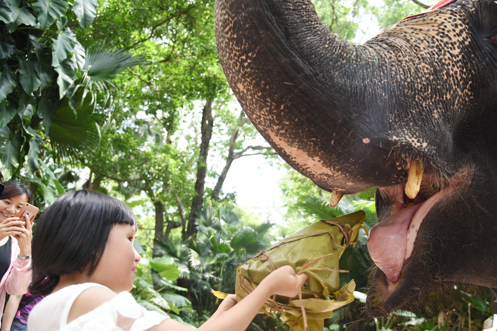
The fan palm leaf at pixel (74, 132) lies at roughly 4.59 m from the camera.
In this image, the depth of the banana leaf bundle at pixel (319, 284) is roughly 1.47 m.
